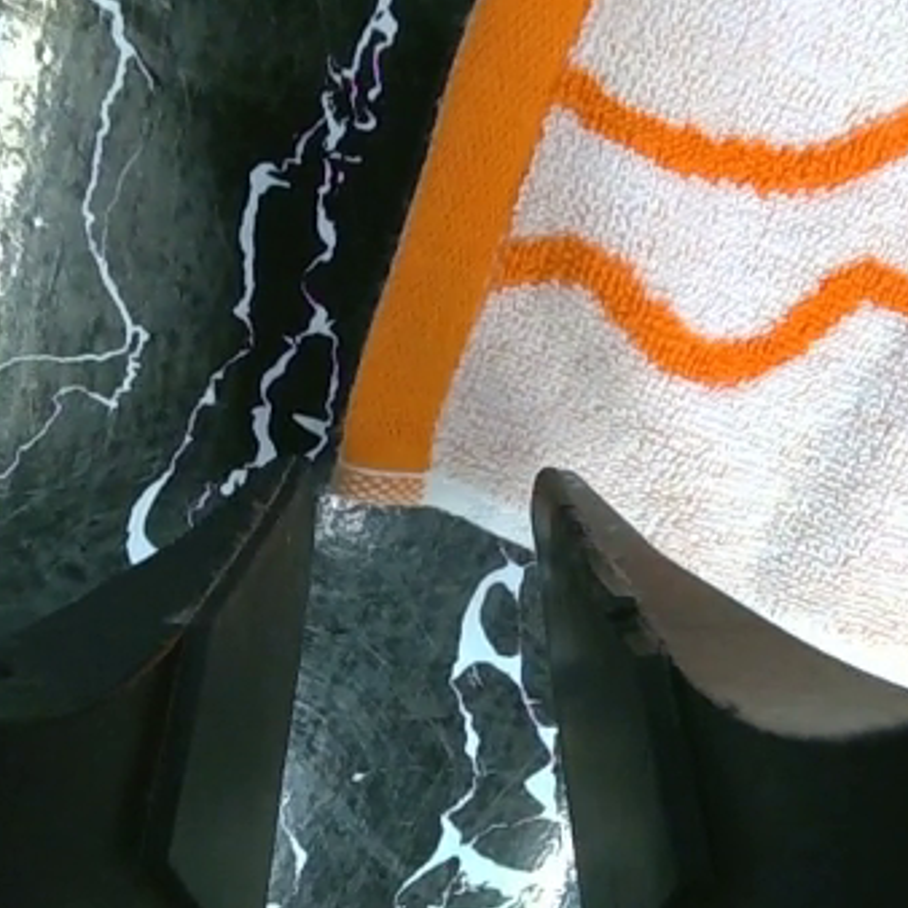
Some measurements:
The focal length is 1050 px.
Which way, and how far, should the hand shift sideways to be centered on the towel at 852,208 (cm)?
6.3 to the right
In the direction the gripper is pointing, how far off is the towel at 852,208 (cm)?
3.5
